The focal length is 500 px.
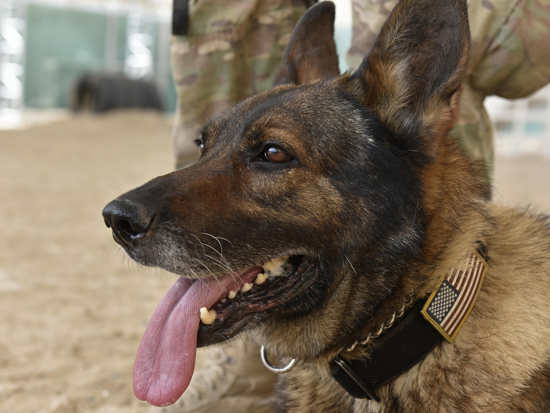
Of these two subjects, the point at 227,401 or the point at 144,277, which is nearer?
the point at 227,401

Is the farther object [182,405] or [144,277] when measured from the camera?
[144,277]

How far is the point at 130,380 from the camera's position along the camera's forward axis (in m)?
2.37

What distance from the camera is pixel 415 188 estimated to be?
1594mm

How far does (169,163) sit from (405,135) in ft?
25.9

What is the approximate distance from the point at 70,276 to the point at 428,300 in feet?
9.75

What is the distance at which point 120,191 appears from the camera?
6.49 metres

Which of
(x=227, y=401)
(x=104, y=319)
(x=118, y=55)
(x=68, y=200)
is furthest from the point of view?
(x=118, y=55)

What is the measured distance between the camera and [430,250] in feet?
5.24

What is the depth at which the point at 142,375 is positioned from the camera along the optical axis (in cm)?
155

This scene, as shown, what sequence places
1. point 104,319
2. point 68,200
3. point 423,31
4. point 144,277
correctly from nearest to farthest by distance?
point 423,31, point 104,319, point 144,277, point 68,200

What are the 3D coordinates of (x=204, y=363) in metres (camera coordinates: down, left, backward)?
(0.83, 0.37, -2.63)

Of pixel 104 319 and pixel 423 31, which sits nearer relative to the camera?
pixel 423 31

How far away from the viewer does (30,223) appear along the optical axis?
16.4ft

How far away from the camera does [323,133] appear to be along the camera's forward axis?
1.65 m

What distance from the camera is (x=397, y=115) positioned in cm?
165

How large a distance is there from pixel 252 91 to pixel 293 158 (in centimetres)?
119

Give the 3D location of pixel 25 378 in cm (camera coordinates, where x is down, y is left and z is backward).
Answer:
(80, 116, -230)

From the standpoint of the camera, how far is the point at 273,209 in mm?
1586

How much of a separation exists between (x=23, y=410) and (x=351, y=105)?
181 centimetres

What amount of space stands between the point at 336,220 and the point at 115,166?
781 cm

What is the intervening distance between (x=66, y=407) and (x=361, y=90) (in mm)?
1766

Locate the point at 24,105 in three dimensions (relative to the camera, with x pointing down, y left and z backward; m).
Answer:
(-4.40, 10.88, -21.62)
